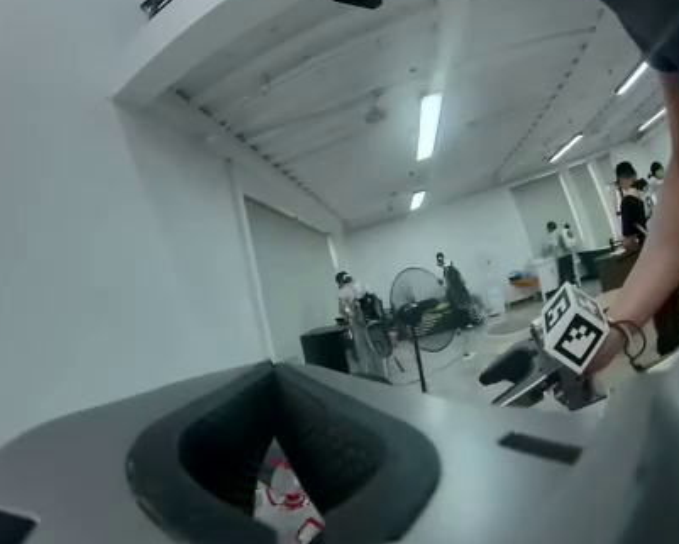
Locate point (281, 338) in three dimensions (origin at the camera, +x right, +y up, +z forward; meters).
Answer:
(-0.585, -0.713, 2.650)

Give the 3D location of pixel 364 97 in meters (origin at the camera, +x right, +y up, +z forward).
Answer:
(0.310, 1.574, 2.059)

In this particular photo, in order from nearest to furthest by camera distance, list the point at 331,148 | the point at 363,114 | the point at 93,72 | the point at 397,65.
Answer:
the point at 93,72, the point at 397,65, the point at 363,114, the point at 331,148

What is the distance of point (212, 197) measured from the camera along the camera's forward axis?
1.771m

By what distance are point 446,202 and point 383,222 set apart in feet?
5.008

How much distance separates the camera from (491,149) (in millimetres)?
4050

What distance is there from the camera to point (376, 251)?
5.920m

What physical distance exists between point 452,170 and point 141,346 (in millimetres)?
5232

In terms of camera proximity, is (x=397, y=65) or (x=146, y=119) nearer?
(x=146, y=119)

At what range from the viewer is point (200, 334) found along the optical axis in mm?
1370

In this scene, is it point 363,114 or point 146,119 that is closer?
point 146,119

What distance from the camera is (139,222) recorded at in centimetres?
105.9

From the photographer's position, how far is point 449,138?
10.789ft

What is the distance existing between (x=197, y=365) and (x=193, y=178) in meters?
1.307

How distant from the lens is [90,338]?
0.719m

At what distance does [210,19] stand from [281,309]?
2600 millimetres

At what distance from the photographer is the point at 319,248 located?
16.171 feet

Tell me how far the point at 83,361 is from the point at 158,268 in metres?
0.625

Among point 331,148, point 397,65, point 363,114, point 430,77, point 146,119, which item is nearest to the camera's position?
point 146,119

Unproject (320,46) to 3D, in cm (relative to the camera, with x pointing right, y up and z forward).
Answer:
(-3.6, 153.9, 137.0)

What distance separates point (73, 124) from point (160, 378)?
1379 millimetres

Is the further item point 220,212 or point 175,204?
point 220,212

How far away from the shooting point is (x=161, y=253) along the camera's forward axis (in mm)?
1188
